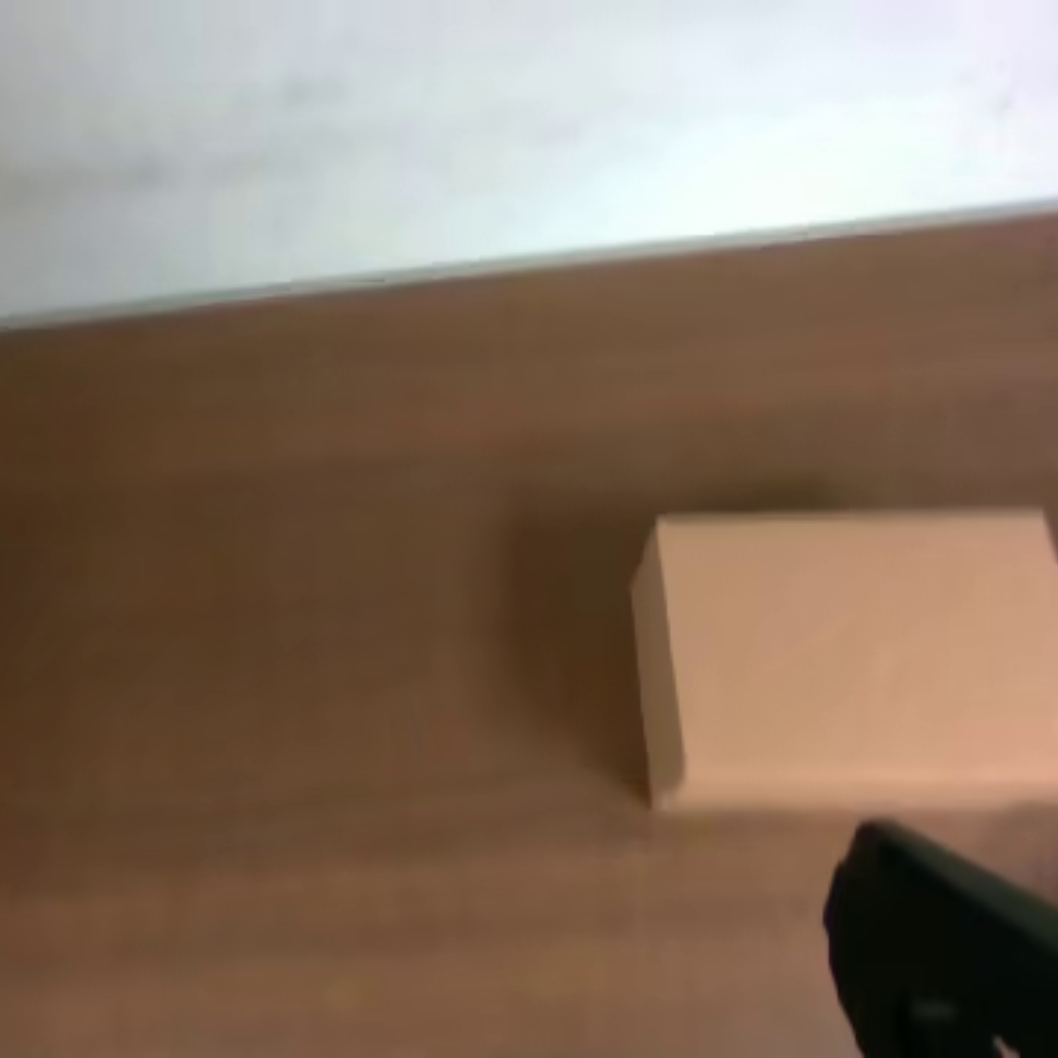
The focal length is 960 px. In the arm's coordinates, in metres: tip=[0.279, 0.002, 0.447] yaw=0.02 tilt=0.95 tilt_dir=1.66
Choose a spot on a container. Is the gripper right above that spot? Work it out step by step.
Container: pixel (877, 662)
Going straight down, the gripper lands at: (464, 1009)
Error right in the picture ≈ 0.206 m
Error up in the picture ≈ 0.150 m
Picture right, in the arm's axes = (cos(yaw), sin(yaw)) = (cos(0.02), sin(0.02)) = (1.000, 0.020)
Picture up, in the arm's axes = (-sin(yaw), cos(yaw)) = (-0.020, 1.000)
Move = error right × picture right + error up × picture up = 0.206 × (1.000, 0.020) + 0.150 × (-0.020, 1.000) = (0.203, 0.154) m
New position = tip + move = (0.279, 0.002) + (0.203, 0.154) = (0.482, 0.156) m
Length of the move = √(0.203² + 0.154²) = 0.255 m
Lined up (within 0.02 m)? 0.255 ≥ 0.02, so no
